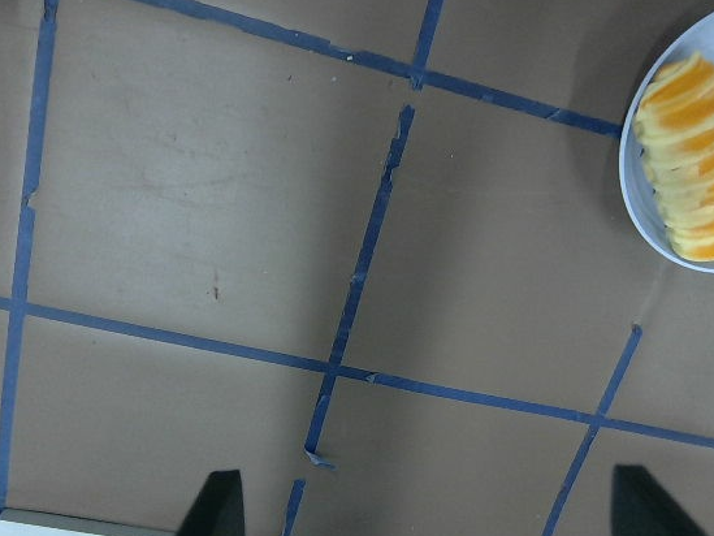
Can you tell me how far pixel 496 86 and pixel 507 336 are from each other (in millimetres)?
199

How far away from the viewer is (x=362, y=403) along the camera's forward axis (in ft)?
1.652

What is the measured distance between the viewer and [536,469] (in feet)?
1.774

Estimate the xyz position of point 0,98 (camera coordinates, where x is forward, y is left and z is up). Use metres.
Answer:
(0.401, 0.234, 0.112)

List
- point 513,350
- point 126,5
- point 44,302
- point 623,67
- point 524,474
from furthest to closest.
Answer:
point 524,474 > point 513,350 > point 44,302 > point 623,67 > point 126,5

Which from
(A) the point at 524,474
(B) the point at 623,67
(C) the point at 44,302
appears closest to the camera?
(B) the point at 623,67

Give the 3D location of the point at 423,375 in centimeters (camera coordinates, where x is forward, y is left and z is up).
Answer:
(49.7, -5.5, -8.9)

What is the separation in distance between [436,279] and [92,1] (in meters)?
0.301

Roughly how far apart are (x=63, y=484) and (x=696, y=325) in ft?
1.802

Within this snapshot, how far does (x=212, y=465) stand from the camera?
0.515m

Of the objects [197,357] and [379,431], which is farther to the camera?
[379,431]

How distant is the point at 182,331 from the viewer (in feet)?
1.539

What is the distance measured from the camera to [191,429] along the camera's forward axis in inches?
19.74

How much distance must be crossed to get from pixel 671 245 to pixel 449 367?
0.647 ft

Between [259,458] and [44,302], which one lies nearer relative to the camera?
[44,302]

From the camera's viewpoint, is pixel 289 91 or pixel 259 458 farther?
pixel 259 458

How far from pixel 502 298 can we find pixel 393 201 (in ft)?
0.397

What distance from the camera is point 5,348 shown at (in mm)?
465

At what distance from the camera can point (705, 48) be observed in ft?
1.346

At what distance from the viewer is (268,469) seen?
520 mm

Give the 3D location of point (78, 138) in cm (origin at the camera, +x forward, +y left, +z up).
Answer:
(41.3, 18.8, 8.8)

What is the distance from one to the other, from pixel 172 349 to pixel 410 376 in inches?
7.52

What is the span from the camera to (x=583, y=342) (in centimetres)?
49.7
